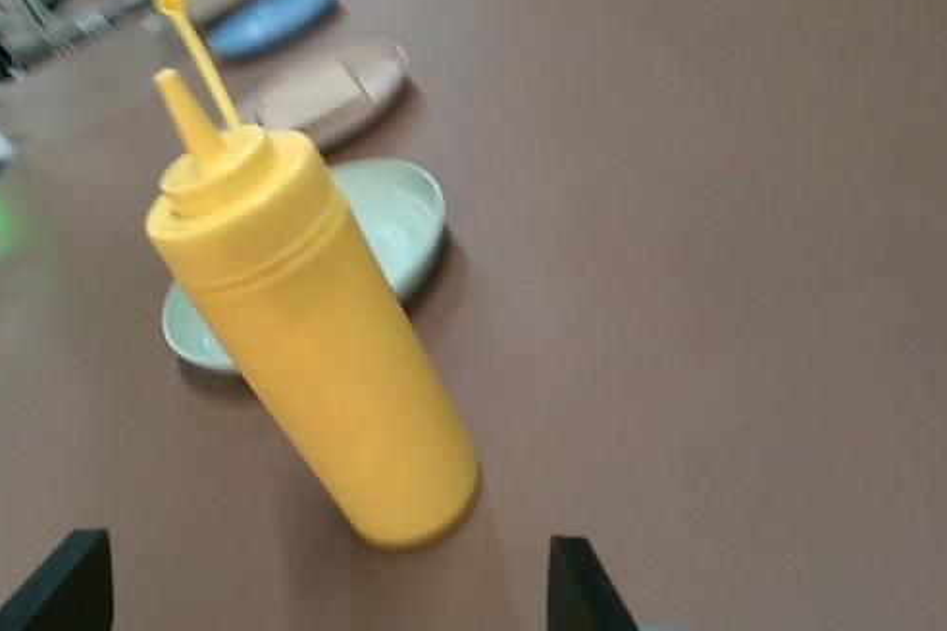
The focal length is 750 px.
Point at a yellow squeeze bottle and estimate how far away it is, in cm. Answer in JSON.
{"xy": [255, 229], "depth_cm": 20.2}
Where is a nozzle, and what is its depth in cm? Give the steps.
Position in the image: (195, 127)
Edge pixels: (159, 74), (217, 160)
Size in the image = √((217 − 159)² + (160 − 74)²) = 104 px
Actual size ≈ 2.9 cm
Distance from the camera = focal length × actual size ÷ size in the image = 750 × 2.9 ÷ 104 = 20.9 cm
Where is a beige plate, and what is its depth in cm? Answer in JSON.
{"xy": [328, 99], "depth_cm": 69.6}
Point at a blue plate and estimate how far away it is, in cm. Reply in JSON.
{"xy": [285, 12], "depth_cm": 102.0}
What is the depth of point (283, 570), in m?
0.321
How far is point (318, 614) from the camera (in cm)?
29.8
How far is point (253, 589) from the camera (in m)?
0.320
